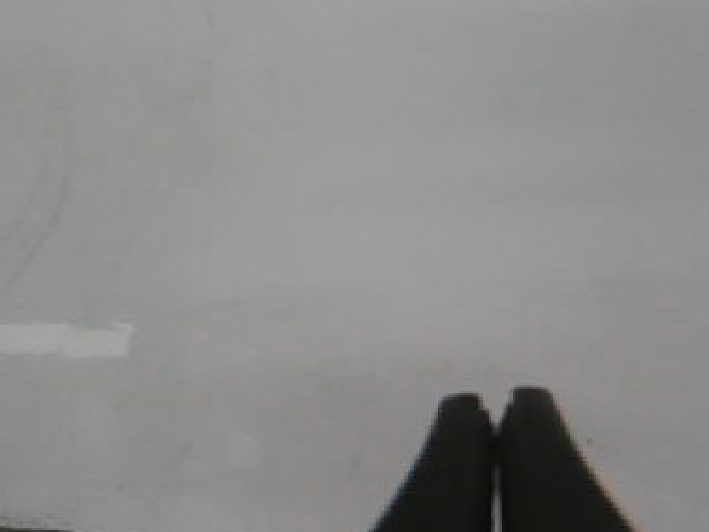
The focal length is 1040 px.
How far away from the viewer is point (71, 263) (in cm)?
23.3

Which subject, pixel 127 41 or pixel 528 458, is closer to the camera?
pixel 528 458

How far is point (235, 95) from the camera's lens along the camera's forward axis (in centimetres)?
21.8

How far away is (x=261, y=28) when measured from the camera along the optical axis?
0.704 ft

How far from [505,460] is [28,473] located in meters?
0.166

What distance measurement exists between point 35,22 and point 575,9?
0.118 meters

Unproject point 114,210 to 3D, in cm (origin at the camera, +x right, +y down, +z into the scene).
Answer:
(-5.0, -1.2, 22.9)

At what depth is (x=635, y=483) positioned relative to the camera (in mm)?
191

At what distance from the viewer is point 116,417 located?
9.10 inches

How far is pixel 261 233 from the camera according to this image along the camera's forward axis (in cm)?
21.7

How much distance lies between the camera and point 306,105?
21.2 cm

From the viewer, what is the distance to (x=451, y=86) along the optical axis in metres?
0.200

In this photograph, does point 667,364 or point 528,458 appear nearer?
point 528,458

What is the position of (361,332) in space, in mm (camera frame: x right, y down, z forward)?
(2, 13, 210)

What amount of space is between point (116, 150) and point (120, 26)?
26 millimetres

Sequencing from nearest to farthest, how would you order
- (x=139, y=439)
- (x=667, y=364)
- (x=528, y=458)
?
(x=528, y=458), (x=667, y=364), (x=139, y=439)

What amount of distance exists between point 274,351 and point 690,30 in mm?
103

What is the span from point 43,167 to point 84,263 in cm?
2.3

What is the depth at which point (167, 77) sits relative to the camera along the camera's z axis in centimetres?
22.3

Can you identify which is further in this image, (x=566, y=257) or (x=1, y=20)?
(x=1, y=20)

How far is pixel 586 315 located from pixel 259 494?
0.076 m

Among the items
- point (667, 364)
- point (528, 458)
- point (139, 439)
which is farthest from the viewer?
point (139, 439)

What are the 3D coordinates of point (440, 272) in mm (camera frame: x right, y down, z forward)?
(17, 1, 203)
